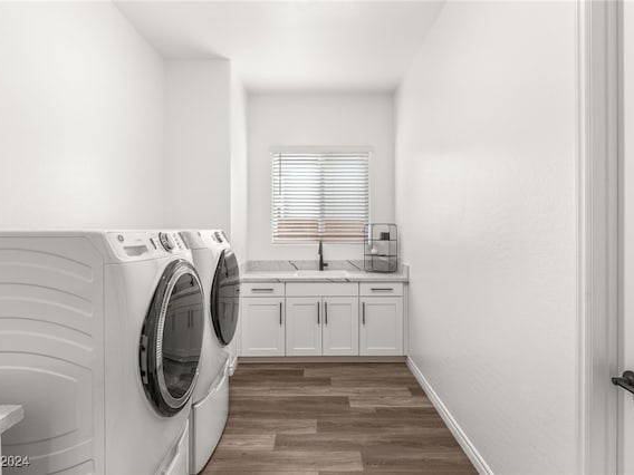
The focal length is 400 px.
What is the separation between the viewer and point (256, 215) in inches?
167

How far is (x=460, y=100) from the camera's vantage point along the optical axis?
87.7 inches

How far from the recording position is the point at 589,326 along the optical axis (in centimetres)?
116

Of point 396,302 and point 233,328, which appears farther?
point 396,302

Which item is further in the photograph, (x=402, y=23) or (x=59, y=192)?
(x=402, y=23)

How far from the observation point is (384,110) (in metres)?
4.21

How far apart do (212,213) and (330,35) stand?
1671mm

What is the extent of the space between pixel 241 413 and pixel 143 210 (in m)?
1.62

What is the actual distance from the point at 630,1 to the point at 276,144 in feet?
11.1

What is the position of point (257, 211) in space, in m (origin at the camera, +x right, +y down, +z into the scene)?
(-0.63, -0.28, 4.25)

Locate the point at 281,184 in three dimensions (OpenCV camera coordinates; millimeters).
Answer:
(-371, -562, 4257)

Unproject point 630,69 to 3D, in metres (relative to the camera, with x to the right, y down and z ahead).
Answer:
(0.87, -0.47, 1.10)

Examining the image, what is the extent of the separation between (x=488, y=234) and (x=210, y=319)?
1453mm

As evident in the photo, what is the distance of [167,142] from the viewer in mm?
3399

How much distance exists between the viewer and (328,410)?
8.77 ft

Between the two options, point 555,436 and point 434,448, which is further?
point 434,448

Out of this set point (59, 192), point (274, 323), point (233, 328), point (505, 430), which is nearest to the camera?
point (505, 430)

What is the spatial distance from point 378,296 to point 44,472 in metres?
2.78

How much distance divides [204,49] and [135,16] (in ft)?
1.89

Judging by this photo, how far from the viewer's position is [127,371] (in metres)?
1.24

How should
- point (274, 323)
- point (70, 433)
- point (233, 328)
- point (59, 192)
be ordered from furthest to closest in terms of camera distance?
point (274, 323), point (233, 328), point (59, 192), point (70, 433)

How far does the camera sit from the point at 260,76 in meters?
3.70

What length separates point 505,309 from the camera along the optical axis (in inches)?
66.5
